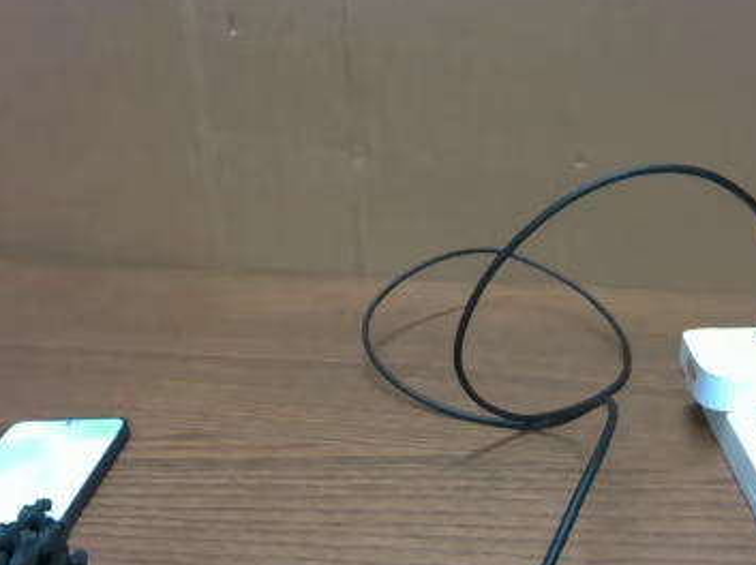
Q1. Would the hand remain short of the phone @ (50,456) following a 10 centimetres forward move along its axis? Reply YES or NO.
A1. YES.

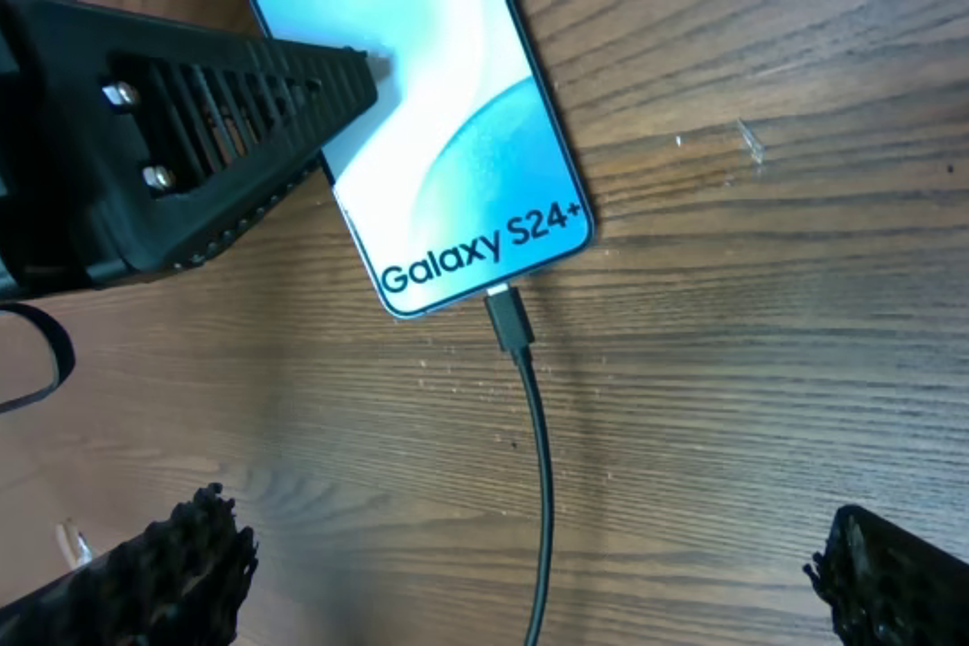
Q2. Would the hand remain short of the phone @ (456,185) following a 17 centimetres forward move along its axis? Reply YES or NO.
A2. NO.

